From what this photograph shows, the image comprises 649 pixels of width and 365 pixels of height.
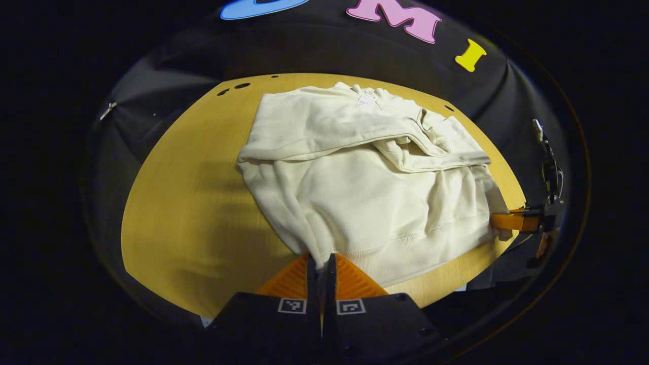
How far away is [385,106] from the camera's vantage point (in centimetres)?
32.2

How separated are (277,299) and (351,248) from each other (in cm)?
8.7

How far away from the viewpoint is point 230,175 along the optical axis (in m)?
0.188

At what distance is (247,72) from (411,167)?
0.672 meters

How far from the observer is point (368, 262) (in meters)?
0.130

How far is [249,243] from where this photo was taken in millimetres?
142

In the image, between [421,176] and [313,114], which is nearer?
[421,176]

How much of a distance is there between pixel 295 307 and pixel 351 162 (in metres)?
0.176

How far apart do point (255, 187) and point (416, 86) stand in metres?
0.754

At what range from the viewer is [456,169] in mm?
202

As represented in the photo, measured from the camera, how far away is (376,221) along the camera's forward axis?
149mm

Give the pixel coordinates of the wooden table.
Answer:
[187, 213]

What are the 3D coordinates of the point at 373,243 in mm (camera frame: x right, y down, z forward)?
(46, 60, 136)

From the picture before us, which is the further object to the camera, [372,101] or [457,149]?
[372,101]

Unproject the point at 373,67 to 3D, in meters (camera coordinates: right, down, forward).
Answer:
(0.189, -0.504, 0.430)

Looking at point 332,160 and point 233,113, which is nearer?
point 332,160

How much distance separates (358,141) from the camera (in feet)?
0.613

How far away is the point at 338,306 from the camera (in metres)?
0.058
